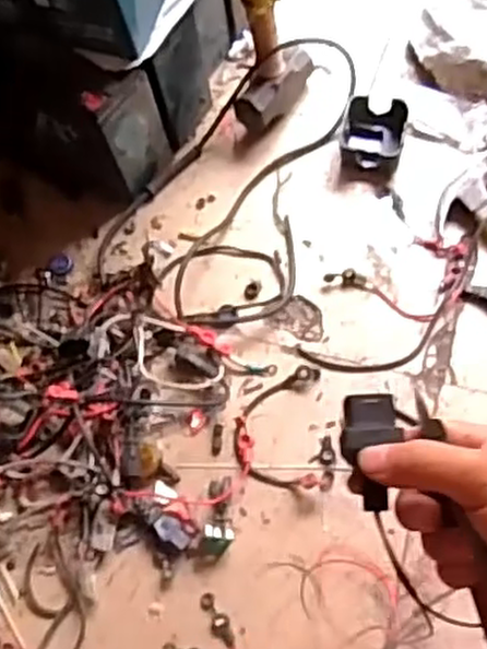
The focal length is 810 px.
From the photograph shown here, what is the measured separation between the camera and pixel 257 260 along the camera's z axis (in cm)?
92.2

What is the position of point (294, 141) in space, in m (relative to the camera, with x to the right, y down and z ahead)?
(0.061, -0.217, 0.971)

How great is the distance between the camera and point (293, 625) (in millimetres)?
778

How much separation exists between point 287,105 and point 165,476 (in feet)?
1.51

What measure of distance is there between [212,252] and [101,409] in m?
0.22

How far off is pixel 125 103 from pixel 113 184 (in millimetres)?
110

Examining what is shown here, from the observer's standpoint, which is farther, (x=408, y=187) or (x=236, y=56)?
(x=236, y=56)

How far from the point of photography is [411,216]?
3.010ft

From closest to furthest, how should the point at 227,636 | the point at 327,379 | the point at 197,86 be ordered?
the point at 227,636 → the point at 327,379 → the point at 197,86

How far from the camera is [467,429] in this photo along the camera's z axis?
1.227 ft

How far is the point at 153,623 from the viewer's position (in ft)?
2.58

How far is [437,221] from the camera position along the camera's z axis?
907 mm

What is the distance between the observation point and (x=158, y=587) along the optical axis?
2.626 feet

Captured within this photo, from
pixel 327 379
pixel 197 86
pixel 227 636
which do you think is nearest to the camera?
pixel 227 636

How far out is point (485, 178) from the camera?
90.4 cm

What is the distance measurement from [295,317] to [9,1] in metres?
0.42

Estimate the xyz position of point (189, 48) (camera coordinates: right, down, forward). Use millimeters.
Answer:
(-57, -295, 887)

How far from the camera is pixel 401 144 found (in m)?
0.94

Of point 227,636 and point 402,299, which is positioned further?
point 402,299

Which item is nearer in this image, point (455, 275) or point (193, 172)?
point (455, 275)

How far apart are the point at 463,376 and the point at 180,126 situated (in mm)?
436

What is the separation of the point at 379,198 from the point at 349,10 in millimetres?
280

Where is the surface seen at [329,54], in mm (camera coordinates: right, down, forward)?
(107, -335, 1014)
